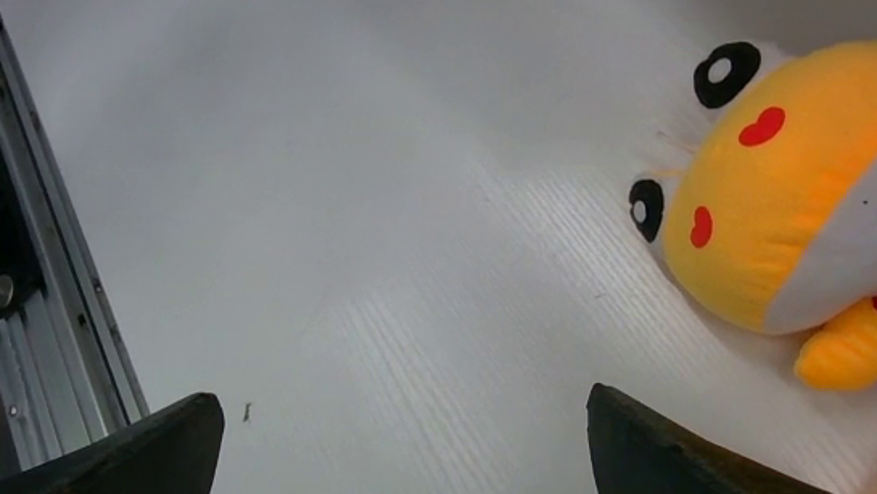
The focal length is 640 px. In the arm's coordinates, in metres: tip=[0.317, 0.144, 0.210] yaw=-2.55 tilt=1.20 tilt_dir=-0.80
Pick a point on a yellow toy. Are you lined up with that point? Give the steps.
Yellow toy: at (795, 227)
Going straight down, the gripper lands at: (573, 459)
Error right in the picture ≈ 0.100 m
Error up in the picture ≈ 0.066 m
Picture right, in the arm's axes = (cos(yaw), sin(yaw)) = (cos(-2.55), sin(-2.55)) = (-0.830, -0.558)
Picture up, in the arm's axes = (-sin(yaw), cos(yaw)) = (0.558, -0.830)
Move = error right * picture right + error up * picture up = 0.100 * (-0.830, -0.558) + 0.066 * (0.558, -0.830) = (-0.046, -0.111) m
Goal = tip + move = (0.317, 0.144) + (-0.046, -0.111) = (0.271, 0.033) m
Distance to move = sqrt((-0.046)^2 + (-0.111)^2) = 0.120 m
Lined up (within 0.02 m)? 0.120 >= 0.02, so no
